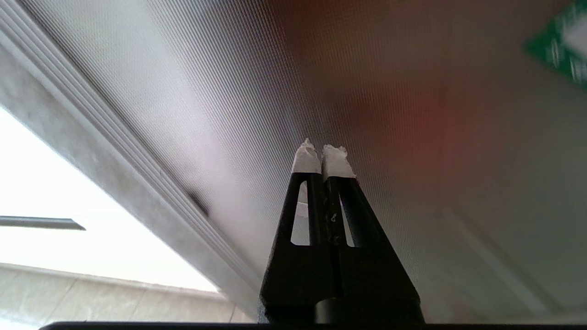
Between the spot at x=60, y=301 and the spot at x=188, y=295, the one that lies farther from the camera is the spot at x=60, y=301.
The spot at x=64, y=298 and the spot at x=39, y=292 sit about 22 cm from each other.
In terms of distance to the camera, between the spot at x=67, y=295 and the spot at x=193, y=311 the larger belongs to the spot at x=67, y=295.
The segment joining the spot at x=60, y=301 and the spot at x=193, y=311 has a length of 96 cm.
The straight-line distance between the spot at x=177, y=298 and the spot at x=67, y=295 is 81 cm.
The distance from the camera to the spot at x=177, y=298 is 152 cm.
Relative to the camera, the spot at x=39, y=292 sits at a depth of 184 cm.
